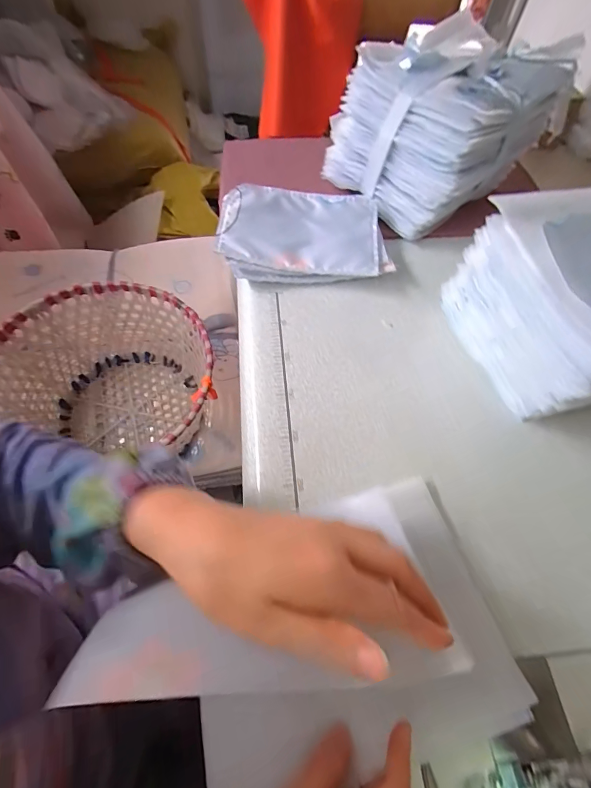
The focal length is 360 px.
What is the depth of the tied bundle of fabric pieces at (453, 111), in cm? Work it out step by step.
Endpoints: (572, 36), (414, 240)
True size ≈ 35.7 cm
Size in pixels = √((572 − 414)² + (240 − 36)²) = 258 px
Depth = focal length × true size ÷ size in pixels = 360 × 35.7 ÷ 258 = 49.8 cm
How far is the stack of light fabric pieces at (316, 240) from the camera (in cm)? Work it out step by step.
Endpoints: (217, 250), (394, 264)
True size ≈ 23.8 cm
Size in pixels = √((394 − 217)² + (264 − 250)²) = 178 px
Depth = focal length × true size ÷ size in pixels = 360 × 23.8 ÷ 178 = 48.1 cm
